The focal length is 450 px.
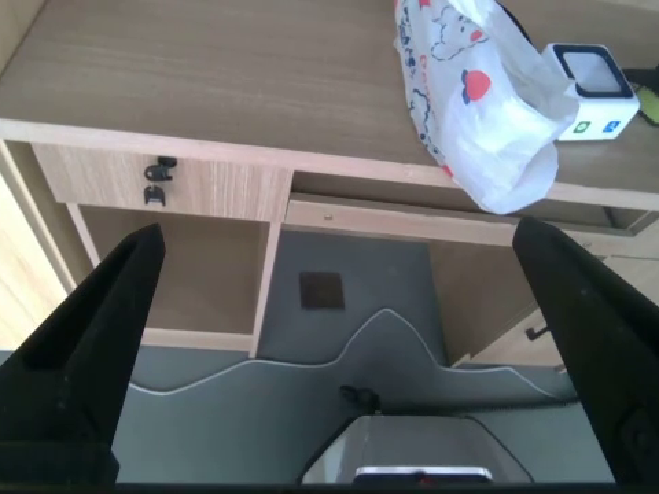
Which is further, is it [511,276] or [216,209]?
[511,276]

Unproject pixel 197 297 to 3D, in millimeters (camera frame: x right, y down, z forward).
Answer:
(-296, 112, 974)

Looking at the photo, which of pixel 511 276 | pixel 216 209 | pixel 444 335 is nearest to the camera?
pixel 216 209

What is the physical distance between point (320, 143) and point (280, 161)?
4.8 centimetres

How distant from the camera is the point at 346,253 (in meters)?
1.287

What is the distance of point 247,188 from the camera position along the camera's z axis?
0.542 metres

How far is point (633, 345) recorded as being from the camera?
89mm

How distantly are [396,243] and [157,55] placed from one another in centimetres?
95.1

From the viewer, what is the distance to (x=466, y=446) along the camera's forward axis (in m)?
0.862

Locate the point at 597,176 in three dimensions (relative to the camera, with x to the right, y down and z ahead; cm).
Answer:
(32.7, -8.6, 57.7)

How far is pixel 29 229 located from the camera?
1.840 feet

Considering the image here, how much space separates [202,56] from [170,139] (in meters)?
0.146

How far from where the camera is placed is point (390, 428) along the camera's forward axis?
2.841 feet

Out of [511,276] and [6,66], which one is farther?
[511,276]

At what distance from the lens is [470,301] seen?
1101 millimetres

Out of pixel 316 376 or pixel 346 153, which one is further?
pixel 316 376

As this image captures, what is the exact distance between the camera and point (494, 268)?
1.020 meters

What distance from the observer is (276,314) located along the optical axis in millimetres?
1137

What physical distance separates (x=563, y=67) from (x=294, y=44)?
13.45 inches

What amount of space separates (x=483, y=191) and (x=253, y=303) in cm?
64.9

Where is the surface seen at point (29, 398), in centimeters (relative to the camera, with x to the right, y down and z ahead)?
(-5.1, 2.6, 7.2)

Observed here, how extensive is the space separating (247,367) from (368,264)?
0.449 meters

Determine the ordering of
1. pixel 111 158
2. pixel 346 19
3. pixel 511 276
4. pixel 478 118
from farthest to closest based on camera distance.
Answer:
pixel 511 276 > pixel 346 19 > pixel 111 158 > pixel 478 118
